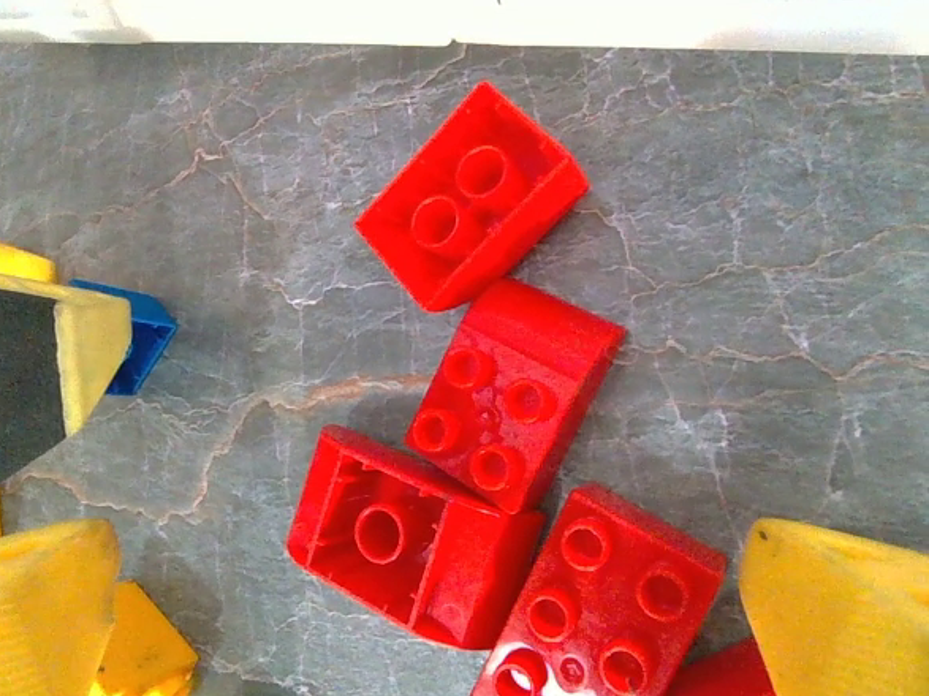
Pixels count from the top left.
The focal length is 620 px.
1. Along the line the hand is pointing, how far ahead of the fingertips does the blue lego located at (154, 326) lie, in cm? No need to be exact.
12 centimeters.
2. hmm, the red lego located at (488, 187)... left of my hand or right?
Right.
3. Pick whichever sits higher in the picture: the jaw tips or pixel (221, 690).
In the picture, the jaw tips appear higher than pixel (221, 690).
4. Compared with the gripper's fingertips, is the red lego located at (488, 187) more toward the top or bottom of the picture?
The red lego located at (488, 187) is closer to the top edge than the gripper's fingertips.
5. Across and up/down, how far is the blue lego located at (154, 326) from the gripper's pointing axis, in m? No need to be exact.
Left by 0.09 meters and down by 0.02 meters.
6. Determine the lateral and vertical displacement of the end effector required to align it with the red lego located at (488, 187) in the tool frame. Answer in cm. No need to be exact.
Right by 1 centimeter and up by 4 centimeters.
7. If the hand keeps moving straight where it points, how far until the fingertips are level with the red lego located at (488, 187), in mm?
78 millimeters.
